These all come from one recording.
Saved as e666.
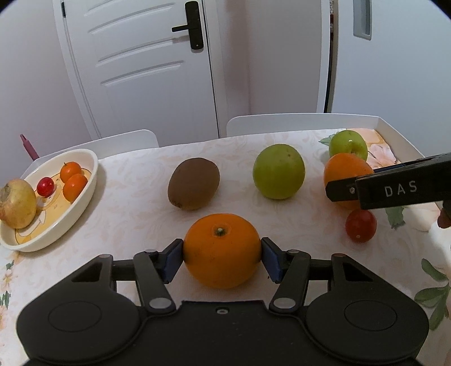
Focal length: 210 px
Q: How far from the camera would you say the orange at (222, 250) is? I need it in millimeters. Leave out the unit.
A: 123
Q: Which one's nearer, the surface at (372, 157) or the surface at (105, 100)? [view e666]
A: surface at (372, 157)
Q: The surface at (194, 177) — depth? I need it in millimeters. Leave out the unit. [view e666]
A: 203
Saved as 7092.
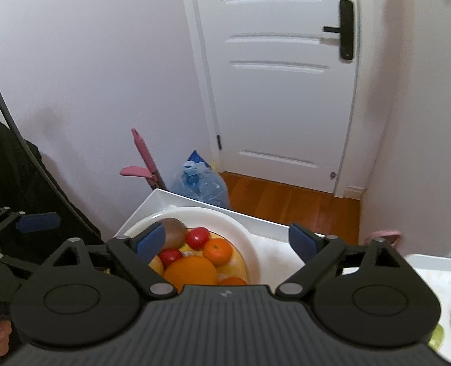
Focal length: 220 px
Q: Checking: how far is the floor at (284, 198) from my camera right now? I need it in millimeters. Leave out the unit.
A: 1327
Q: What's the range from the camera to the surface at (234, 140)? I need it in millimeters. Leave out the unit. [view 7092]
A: 1334
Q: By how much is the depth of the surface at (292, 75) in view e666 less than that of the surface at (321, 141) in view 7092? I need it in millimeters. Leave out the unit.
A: 648
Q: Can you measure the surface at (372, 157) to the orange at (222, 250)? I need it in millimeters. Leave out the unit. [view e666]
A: 276
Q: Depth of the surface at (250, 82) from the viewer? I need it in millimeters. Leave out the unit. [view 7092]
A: 1026
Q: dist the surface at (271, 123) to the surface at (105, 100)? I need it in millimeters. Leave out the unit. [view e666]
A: 1134
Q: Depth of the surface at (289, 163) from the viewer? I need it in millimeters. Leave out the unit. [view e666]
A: 185
